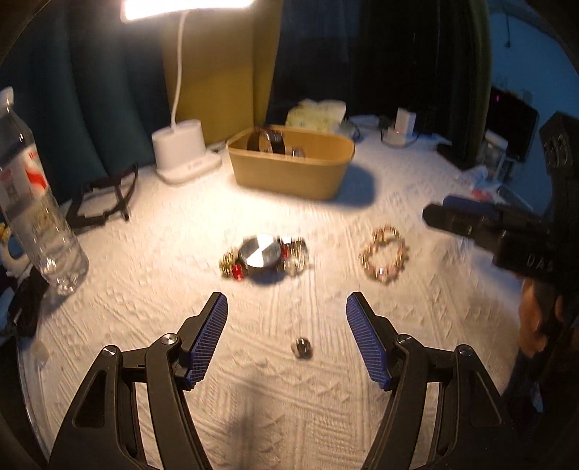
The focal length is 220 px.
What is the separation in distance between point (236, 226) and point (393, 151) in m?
0.371

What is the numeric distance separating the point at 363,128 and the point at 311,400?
23.30 inches

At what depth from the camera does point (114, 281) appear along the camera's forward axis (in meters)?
0.169

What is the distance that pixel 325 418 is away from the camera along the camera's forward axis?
0.103m

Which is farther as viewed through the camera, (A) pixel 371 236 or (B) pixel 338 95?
(B) pixel 338 95

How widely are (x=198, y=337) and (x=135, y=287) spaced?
0.139m

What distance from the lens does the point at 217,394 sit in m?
0.112

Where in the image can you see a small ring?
(301, 347)

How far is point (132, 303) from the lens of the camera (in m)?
0.155

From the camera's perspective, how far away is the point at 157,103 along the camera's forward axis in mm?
311

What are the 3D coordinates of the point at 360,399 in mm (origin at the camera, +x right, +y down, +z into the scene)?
(48, 106, 111)

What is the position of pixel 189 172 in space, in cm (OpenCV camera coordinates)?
(-14.7, -9.7, 30.7)

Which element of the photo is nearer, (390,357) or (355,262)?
(390,357)

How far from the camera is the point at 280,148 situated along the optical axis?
0.253 m

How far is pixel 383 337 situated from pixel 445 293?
145 mm

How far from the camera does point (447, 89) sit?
62.2cm

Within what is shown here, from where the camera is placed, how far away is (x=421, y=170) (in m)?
0.351
